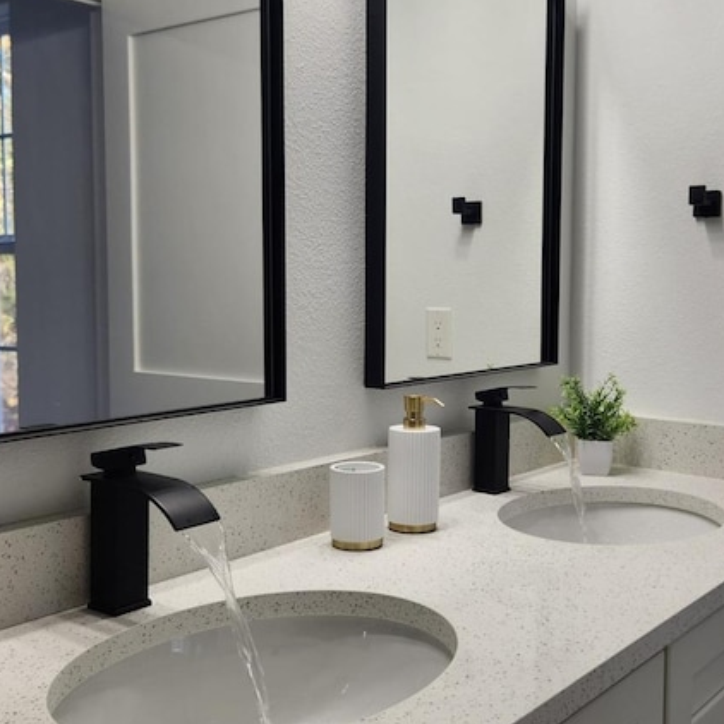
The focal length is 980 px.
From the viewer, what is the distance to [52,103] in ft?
3.60

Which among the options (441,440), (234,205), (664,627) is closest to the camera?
(664,627)

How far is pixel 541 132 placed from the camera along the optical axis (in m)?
1.95

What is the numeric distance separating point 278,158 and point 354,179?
200 millimetres

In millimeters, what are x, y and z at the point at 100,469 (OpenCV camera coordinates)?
(-300, 123, 1129)

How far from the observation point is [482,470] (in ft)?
5.68

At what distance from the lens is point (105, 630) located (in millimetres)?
1059

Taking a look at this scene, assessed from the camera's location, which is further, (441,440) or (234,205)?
(441,440)

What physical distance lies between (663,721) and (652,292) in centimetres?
104

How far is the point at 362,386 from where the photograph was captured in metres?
1.59

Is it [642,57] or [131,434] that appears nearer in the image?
[131,434]

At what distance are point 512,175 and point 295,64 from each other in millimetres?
597

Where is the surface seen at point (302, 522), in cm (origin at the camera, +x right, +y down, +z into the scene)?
(-9, 23, 142)

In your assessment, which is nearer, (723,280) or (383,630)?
(383,630)

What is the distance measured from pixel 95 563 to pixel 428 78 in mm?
979

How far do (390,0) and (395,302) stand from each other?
48 cm

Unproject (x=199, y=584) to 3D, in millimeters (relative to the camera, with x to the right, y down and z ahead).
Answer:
(-199, 273, 1213)

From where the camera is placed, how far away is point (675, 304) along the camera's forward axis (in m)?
1.95

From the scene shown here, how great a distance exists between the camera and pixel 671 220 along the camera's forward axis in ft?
6.36

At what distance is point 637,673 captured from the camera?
1066 millimetres

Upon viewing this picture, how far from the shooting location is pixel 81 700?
98 centimetres

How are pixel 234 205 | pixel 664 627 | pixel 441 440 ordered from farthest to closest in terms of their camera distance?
pixel 441 440 > pixel 234 205 > pixel 664 627

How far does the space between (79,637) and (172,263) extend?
0.47 meters
